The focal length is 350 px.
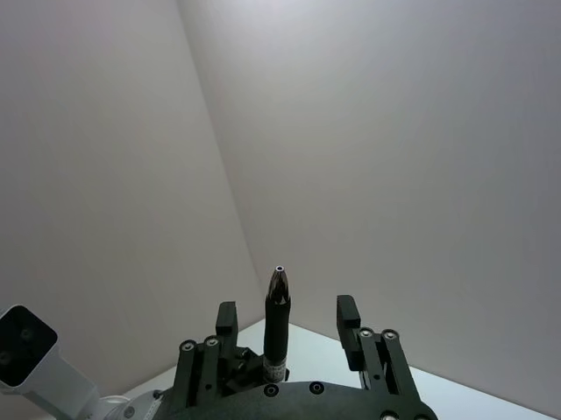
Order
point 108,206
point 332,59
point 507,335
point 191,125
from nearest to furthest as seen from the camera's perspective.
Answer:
1. point 507,335
2. point 332,59
3. point 108,206
4. point 191,125

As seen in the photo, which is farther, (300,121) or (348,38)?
(300,121)

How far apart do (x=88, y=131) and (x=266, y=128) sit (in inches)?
15.52

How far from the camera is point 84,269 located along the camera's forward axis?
29.94 inches

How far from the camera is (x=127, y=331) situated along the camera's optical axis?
0.815 m

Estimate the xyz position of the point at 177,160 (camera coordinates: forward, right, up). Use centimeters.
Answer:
(87.6, -25.9, 12.7)

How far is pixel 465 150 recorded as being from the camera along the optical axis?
440 millimetres

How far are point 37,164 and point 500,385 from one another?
92.3cm

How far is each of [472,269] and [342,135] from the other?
0.292 m

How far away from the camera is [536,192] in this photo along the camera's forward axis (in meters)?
0.393

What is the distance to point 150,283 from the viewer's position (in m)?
0.843

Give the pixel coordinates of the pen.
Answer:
[278,319]

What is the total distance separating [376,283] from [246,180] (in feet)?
1.412

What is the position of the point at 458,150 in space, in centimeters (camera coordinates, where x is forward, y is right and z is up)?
(44.8, 23.3, 7.8)

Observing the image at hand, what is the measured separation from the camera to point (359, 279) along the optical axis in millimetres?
681

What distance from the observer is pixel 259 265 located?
1.014 m

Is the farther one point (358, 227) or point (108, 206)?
point (108, 206)

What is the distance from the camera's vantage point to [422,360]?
2.026 ft
